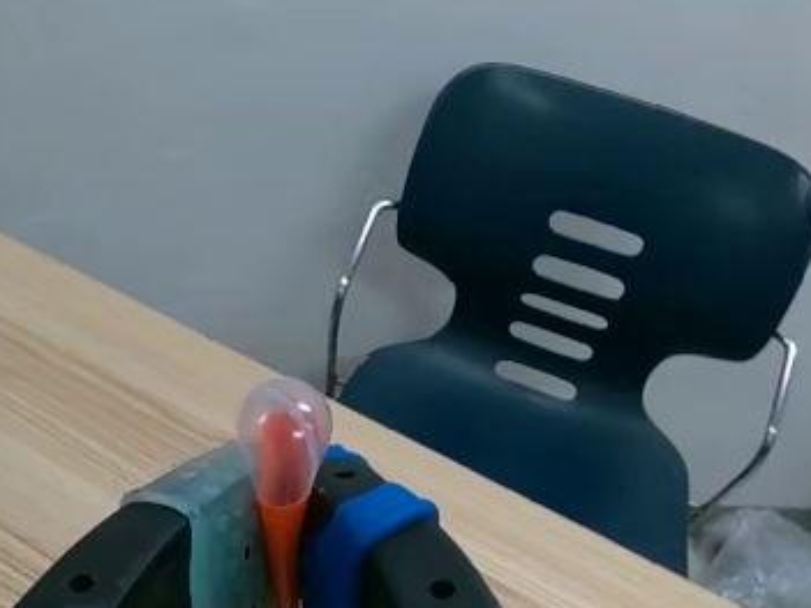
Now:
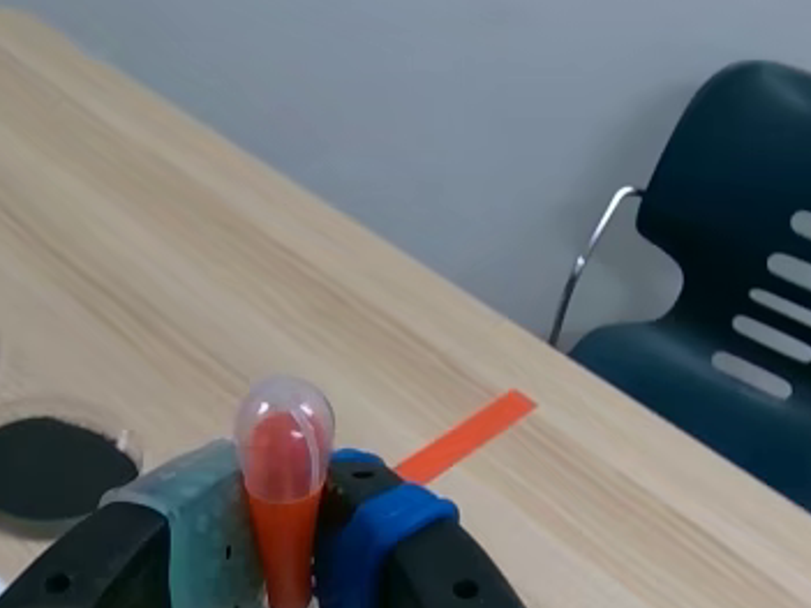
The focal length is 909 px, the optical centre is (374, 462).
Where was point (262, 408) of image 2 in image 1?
moved
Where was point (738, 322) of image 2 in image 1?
[514, 328]
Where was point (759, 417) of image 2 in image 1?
[548, 421]
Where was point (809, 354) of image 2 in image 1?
[587, 352]
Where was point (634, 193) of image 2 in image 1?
[390, 206]
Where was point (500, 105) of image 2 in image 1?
[240, 126]
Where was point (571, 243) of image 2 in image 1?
[331, 263]
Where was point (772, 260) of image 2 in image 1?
[538, 262]
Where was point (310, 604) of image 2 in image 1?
on the gripper
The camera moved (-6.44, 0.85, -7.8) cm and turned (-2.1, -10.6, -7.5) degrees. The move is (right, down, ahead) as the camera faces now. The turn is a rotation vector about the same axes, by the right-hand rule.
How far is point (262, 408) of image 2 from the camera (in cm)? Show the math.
Same point in image 1: it moved, so can't triangulate
Estimated depth ≈ 9.7 cm
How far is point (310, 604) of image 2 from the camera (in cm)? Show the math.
Same point in image 1: it moves with the camera, so can't triangulate
Estimated depth ≈ 11.7 cm
